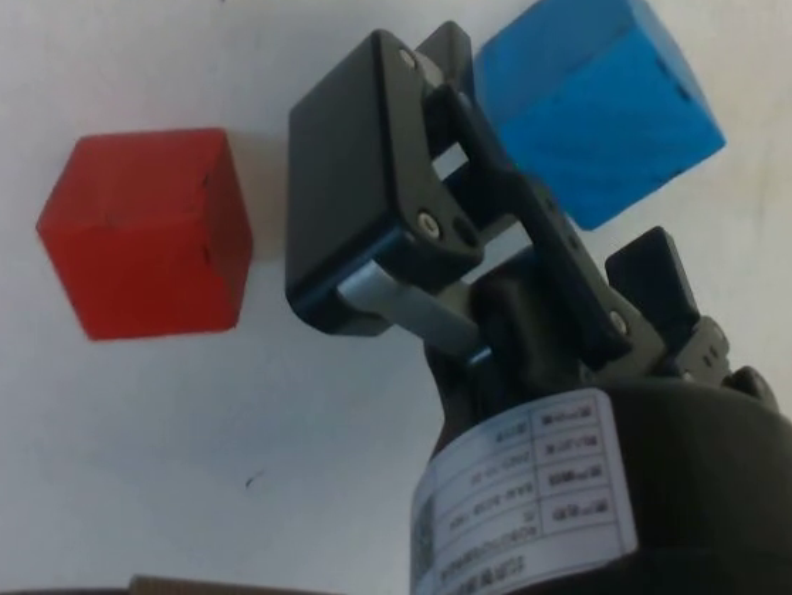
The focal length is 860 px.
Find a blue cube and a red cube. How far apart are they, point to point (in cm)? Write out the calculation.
Blue cube: at (591, 97), depth ≈ 23.2 cm
Red cube: at (144, 225), depth ≈ 25.8 cm
Gap across the image ≈ 13.3 cm
Depth gap = 25.8 - 23.2 = 2.6 cm
Distance = √(gap across the image² + depth gap²) = √(13.3² + 2.6²) = 13.6 cm
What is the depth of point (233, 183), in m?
0.301
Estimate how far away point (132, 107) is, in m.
0.288
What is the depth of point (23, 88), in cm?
28.3
